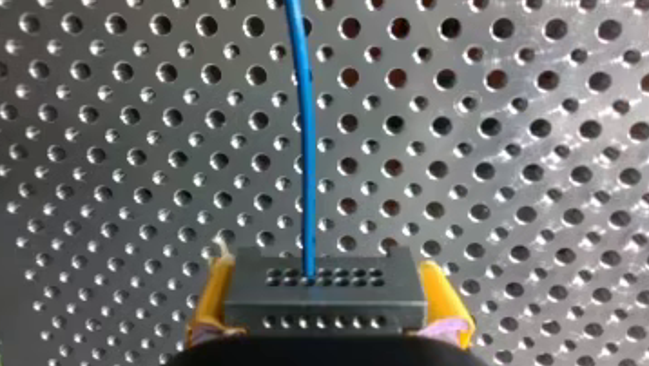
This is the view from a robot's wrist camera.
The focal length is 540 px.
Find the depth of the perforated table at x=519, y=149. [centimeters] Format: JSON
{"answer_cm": 23.9}

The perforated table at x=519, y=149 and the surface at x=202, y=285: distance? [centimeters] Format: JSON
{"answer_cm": 16.9}

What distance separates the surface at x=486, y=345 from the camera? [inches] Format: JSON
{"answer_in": 11.0}

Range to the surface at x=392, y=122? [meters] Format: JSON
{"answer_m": 0.248}

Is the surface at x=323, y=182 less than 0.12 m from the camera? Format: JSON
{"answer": false}

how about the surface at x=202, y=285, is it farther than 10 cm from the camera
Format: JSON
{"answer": true}

